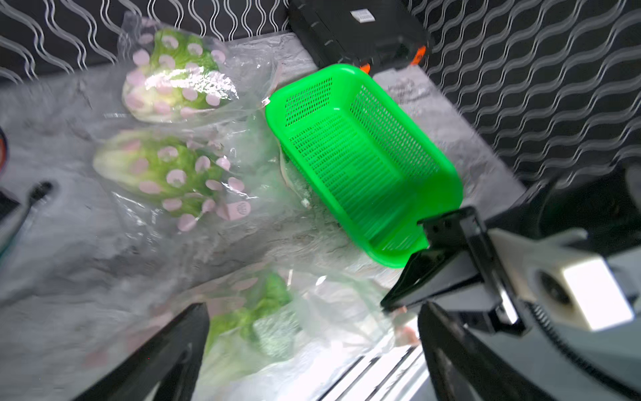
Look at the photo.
Does the camera see the surface at column 466, row 216 from a shorter distance than the surface at column 274, row 245?
Yes.
distance from camera to the surface at column 311, row 377?
0.350 m.
Tell me the distance between the surface at column 315, row 51 and the surface at column 274, row 245.
0.482 m.
